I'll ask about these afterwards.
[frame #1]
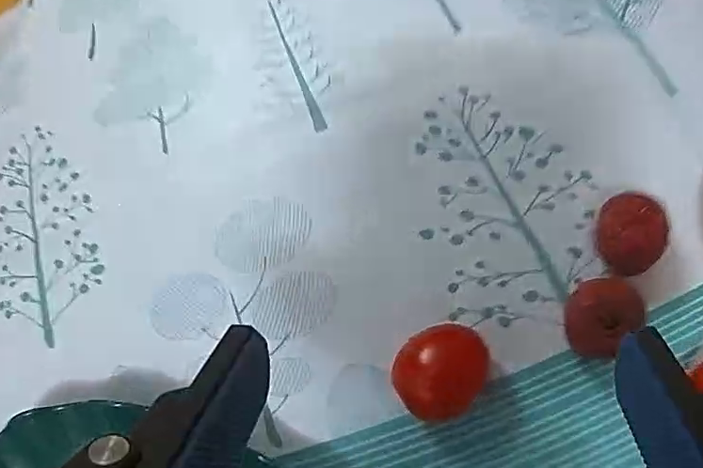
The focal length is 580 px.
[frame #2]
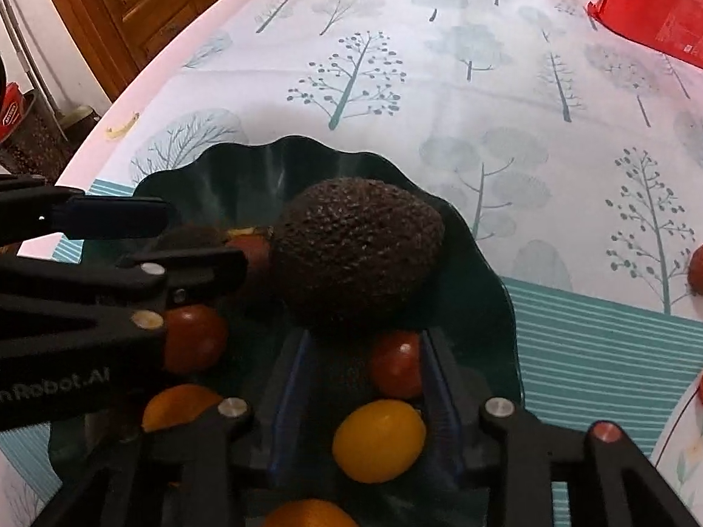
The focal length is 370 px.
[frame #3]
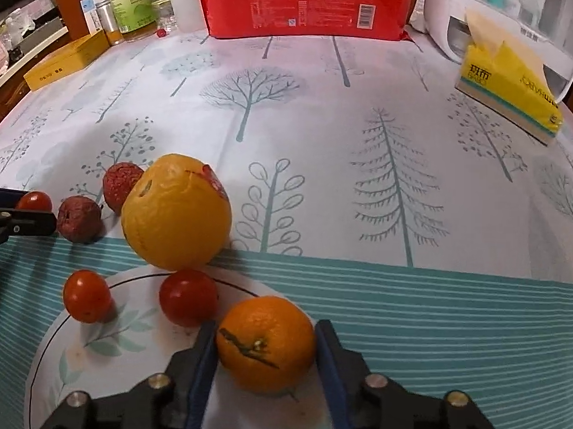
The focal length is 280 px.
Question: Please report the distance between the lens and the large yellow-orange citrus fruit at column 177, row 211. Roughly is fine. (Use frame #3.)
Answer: About 110 millimeters

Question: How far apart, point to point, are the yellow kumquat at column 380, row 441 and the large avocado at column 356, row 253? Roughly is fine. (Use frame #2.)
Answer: About 67 millimeters

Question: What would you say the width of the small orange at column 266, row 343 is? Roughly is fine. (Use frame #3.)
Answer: About 39 millimeters

